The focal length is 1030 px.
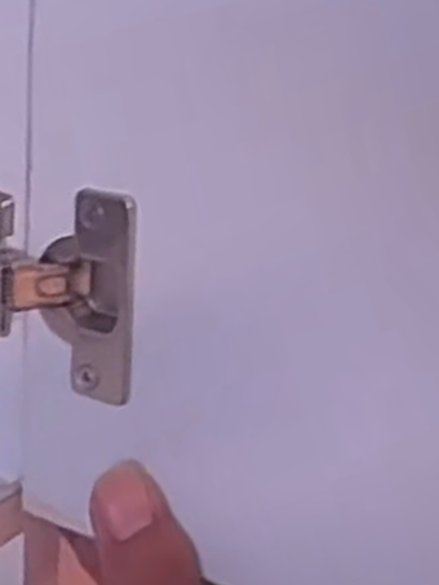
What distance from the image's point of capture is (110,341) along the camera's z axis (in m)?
0.322

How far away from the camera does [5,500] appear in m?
0.352

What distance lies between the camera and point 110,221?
31.1 cm

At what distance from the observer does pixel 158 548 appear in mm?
317

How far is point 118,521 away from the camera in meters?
0.316

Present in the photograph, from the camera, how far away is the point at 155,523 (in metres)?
0.319

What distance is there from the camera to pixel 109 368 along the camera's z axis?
32.2 cm

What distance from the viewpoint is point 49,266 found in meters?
0.327

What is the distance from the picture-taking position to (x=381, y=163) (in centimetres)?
46.4
